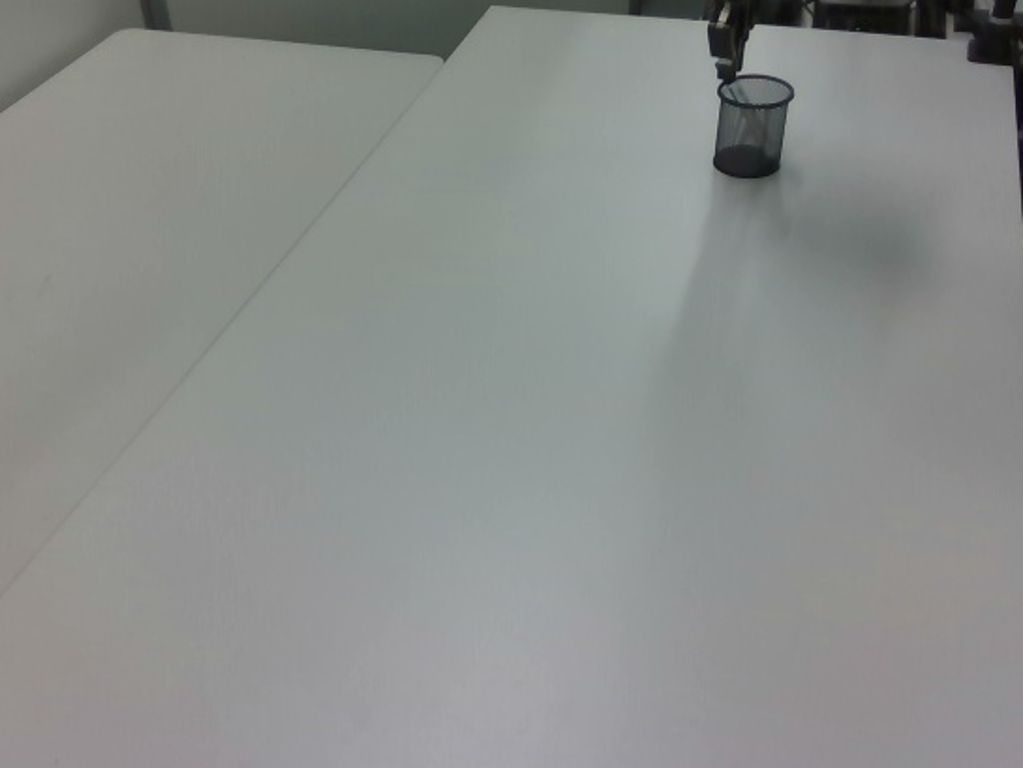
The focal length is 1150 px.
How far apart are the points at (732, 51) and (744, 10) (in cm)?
4.8
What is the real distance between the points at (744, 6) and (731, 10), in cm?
2.2
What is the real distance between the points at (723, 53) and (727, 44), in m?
0.03
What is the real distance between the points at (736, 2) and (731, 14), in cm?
1.4
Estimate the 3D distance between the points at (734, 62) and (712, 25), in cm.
8.4
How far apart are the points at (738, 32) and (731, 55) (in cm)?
2.9
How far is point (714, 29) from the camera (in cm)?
130.7
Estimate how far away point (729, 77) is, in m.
1.38
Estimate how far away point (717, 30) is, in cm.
130.5
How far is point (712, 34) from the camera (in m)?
1.31
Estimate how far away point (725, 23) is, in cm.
130.4
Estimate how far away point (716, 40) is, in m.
1.32
